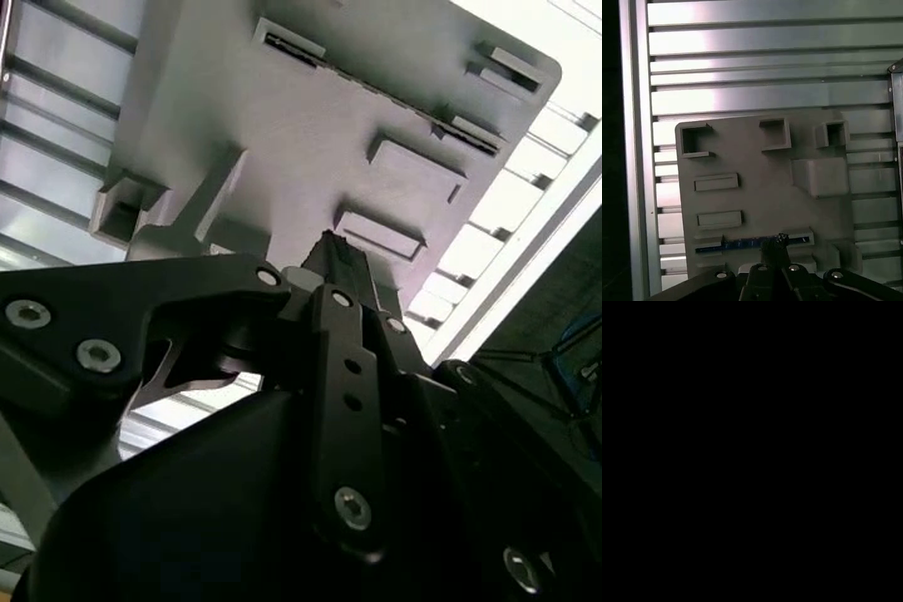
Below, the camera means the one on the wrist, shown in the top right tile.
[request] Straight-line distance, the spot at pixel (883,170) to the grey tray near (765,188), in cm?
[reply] Approximately 16.0 cm.
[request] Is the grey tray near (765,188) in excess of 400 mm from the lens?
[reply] no
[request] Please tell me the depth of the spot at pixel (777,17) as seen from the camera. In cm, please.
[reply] Depth: 33.2 cm.
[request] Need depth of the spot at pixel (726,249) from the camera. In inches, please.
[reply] It's 11.5 in away.
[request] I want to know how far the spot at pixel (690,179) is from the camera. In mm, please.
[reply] Close to 315 mm.
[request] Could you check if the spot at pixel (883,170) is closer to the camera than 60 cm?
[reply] yes
